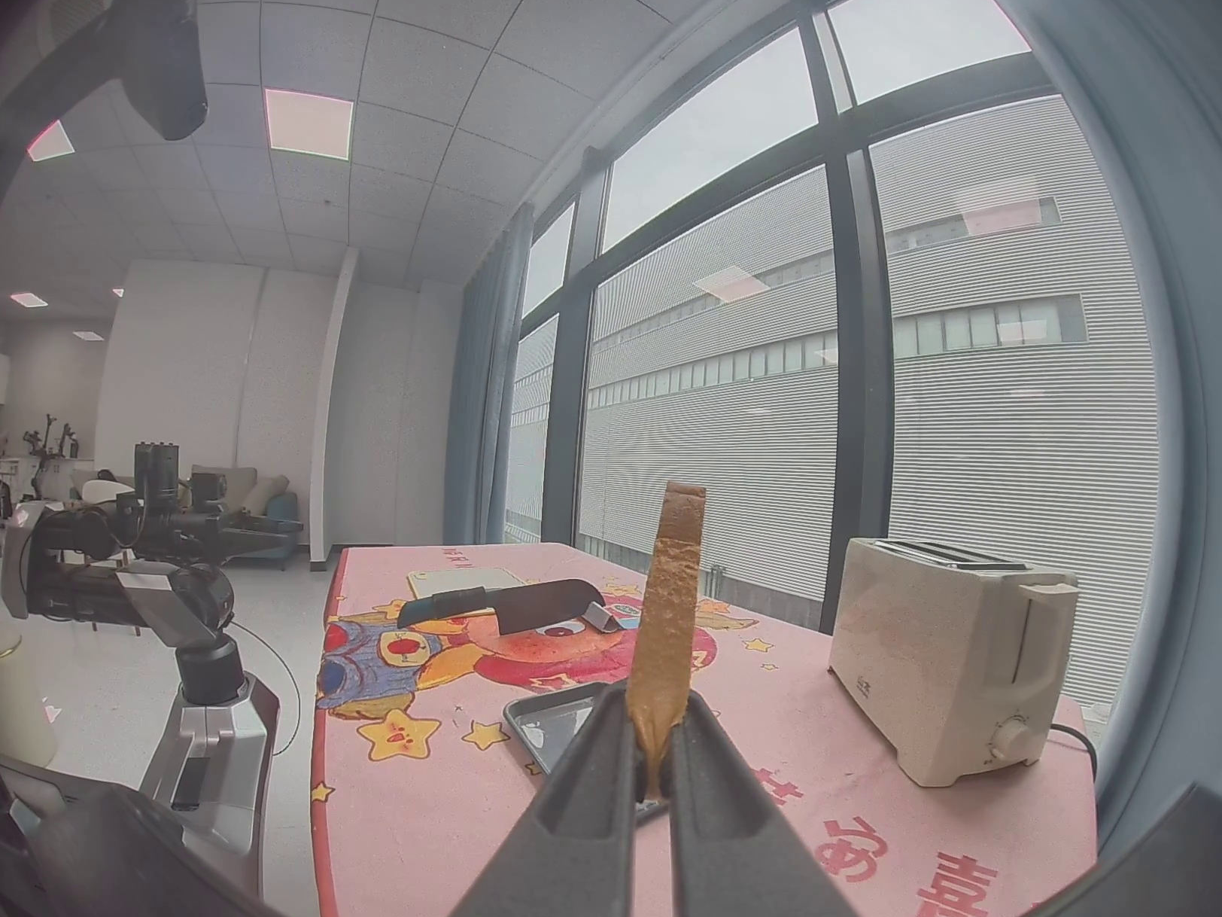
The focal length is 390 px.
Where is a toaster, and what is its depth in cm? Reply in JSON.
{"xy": [952, 671], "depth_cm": 20.7}
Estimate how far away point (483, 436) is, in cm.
239.1
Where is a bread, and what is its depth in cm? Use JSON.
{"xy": [667, 617], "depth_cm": 8.4}
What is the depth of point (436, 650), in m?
0.39
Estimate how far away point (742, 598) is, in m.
1.11
